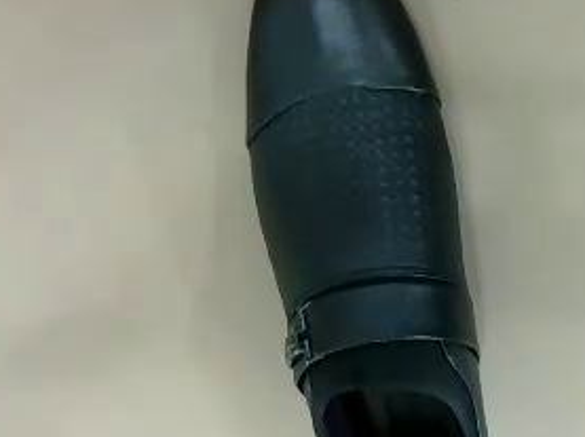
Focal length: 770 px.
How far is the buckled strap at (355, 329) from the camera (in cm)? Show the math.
True size ≈ 7.4 cm
Edges: (287, 341), (473, 310)
Size in pixels = √((473 − 287)² + (341 − 310)²) = 189 px
Distance from the camera = focal length × true size ÷ size in pixels = 770 × 7.4 ÷ 189 = 30.1 cm
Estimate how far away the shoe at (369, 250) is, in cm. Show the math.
True size ≈ 7.7 cm
Edges: (273, 267), (458, 236)
Size in pixels = √((458 − 273)² + (267 − 236)²) = 188 px
Distance from the camera = focal length × true size ÷ size in pixels = 770 × 7.7 ÷ 188 = 31.5 cm
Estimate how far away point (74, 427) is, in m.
0.420
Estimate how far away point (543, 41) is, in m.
0.321
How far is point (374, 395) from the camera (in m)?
0.302
